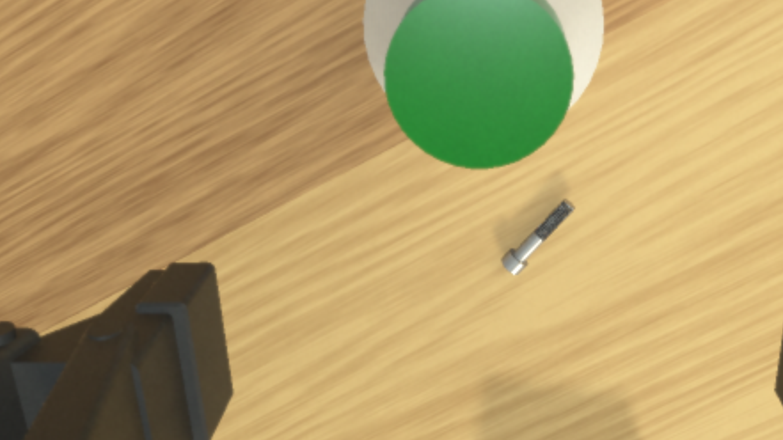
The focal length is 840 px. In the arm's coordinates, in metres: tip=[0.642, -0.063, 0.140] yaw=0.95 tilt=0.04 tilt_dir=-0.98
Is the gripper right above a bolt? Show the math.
Bolt: pixel (537, 238)
Spot straight below the gripper: (503, 112)
Offset right in the picture ~ 0.011 m
Offset up in the picture ~ -0.040 m
Picture right, in the arm's axes = (cos(yaw), sin(yaw)) = (cos(0.95), sin(0.95)) = (0.582, 0.813)
Picture up, in the arm's axes = (-sin(yaw), cos(yaw)) = (-0.813, 0.582)
Move = offset right * picture right + offset up * picture up = 0.011 * (0.582, 0.813) + (-0.040) * (-0.813, 0.582) = (0.039, -0.014) m
Target = tip + move = (0.642, -0.063) + (0.039, -0.014) = (0.681, -0.077) m
Distance to move = sqrt(0.039**2 + (-0.014)**2) = 0.041 m
Lined up (within 0.02 m)? 0.041 >= 0.02, so no
